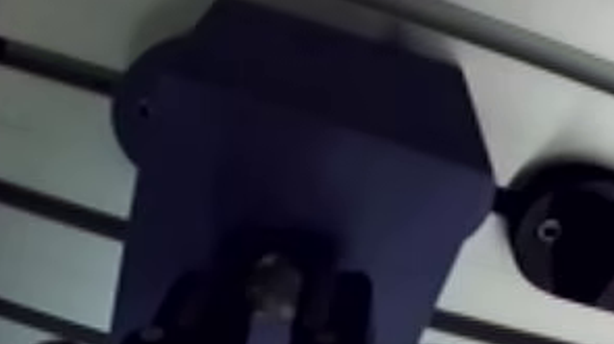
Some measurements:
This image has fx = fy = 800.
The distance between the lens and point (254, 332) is 0.187 meters.
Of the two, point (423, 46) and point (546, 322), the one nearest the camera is point (423, 46).
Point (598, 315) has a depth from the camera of 0.266 meters.
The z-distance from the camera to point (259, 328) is 0.187 meters.
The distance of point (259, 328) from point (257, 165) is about 0.042 meters.
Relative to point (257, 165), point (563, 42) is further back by 0.059 meters.
